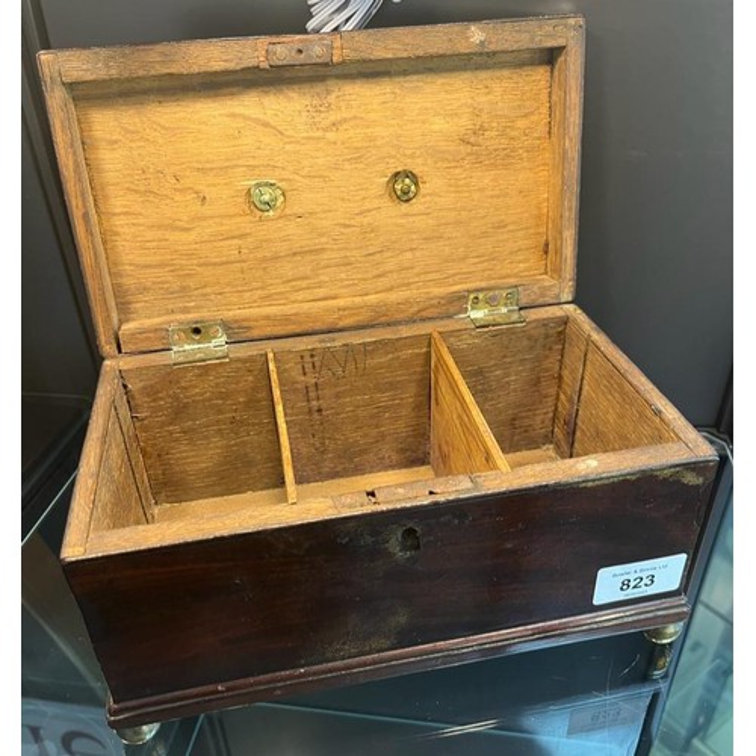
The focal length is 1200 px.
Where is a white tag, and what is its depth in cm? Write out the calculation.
Location: (638, 579)
Edges: (593, 591), (684, 567)
Apparent size = √((684 − 593)² + (591 − 567)²) = 94 px
Real size ≈ 4.0 cm
Depth = focal length × real size ÷ apparent size = 1200 × 4.0 ÷ 94 = 51.1 cm
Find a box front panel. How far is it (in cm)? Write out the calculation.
Location: (375, 581)
Edges: (94, 635), (702, 517)
Apparent size = √((702 − 94)² + (635 − 517)²) = 619 px
Real size ≈ 24.8 cm
Depth = focal length × real size ÷ apparent size = 1200 × 24.8 ÷ 619 = 48.1 cm
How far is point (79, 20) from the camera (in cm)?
54.9
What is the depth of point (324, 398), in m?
0.594
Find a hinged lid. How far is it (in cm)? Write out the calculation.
Location: (321, 176)
Edges: (67, 198), (575, 153)
Apparent size = √((575 − 67)² + (198 − 153)²) = 510 px
Real size ≈ 23.6 cm
Depth = focal length × real size ÷ apparent size = 1200 × 23.6 ÷ 510 = 55.5 cm
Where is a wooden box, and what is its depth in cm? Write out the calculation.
Location: (348, 368)
Edges: (269, 41), (427, 664)
Apparent size = √((427 − 269)² + (664 − 41)²) = 643 px
Real size ≈ 29.4 cm
Depth = focal length × real size ÷ apparent size = 1200 × 29.4 ÷ 643 = 54.9 cm
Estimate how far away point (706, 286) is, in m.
0.641
